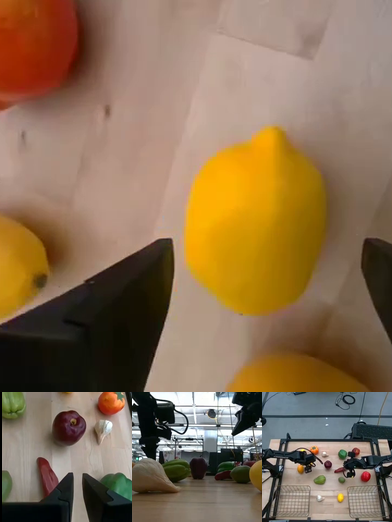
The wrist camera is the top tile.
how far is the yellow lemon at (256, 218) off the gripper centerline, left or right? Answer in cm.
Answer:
0.4 cm left
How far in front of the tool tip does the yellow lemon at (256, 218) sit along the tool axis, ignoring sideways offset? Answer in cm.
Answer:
1.1 cm
